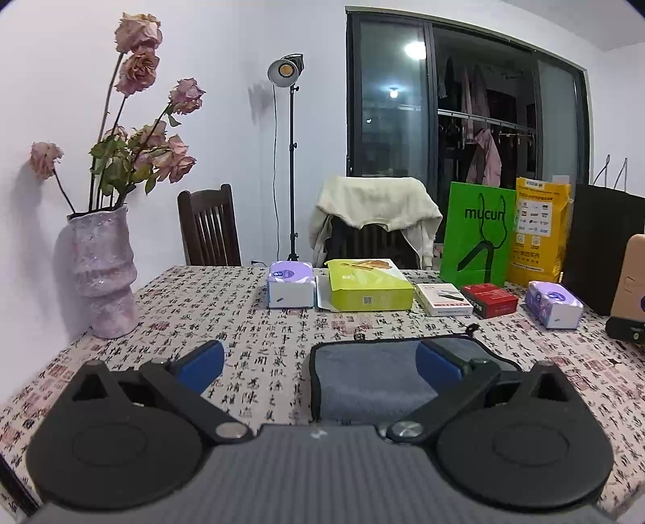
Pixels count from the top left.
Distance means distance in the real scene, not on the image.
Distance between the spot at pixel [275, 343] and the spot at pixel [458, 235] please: About 521 mm.
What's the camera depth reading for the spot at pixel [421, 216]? About 1518 mm.
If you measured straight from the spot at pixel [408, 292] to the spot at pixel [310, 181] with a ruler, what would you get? About 1627 mm.
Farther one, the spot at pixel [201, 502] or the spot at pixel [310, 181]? The spot at pixel [310, 181].
